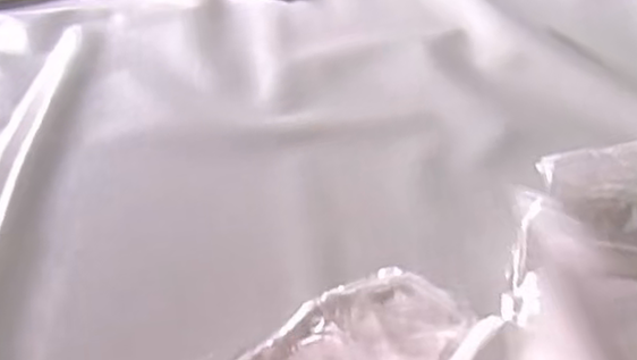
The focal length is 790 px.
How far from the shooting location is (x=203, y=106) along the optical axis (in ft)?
2.487

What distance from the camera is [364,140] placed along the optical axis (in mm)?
708

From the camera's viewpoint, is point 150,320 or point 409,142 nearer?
point 150,320

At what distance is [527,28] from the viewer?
0.868 m

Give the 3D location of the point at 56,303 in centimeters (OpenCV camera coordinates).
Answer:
(-18.7, 8.8, 55.8)

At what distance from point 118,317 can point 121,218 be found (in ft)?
0.355

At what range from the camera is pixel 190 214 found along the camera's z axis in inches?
25.02

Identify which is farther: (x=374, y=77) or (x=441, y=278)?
(x=374, y=77)

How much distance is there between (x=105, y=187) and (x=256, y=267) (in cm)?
16.7

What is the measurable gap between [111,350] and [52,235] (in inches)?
5.35

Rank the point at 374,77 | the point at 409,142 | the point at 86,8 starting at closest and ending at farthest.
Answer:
the point at 409,142 < the point at 374,77 < the point at 86,8

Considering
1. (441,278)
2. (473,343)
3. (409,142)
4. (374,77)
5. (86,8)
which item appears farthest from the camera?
(86,8)

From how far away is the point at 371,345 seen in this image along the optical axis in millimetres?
518

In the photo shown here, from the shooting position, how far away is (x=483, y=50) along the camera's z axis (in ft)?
2.694

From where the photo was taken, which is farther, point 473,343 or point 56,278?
point 56,278

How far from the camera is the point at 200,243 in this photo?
0.607 metres

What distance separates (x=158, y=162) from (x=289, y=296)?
20.4 centimetres

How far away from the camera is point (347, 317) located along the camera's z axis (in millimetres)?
532

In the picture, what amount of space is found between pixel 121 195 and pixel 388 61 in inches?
12.51

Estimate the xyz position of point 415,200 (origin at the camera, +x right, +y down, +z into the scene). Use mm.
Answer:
(78, 16, 644)

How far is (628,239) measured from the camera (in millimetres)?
537

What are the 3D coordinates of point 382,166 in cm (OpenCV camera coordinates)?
(5.4, -1.2, 68.0)

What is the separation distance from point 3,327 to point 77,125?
0.818 ft
